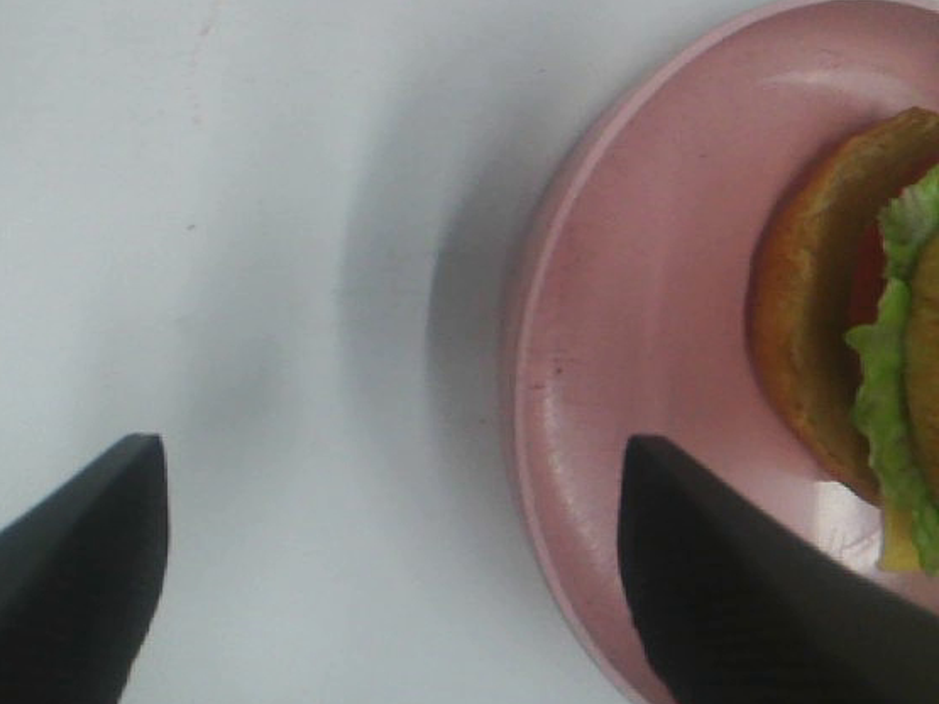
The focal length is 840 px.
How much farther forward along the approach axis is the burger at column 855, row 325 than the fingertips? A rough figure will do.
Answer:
4 inches
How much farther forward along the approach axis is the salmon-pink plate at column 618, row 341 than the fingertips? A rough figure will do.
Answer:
4 inches
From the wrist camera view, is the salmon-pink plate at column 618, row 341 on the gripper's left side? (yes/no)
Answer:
no
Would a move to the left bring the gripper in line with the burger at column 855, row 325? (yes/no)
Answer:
no
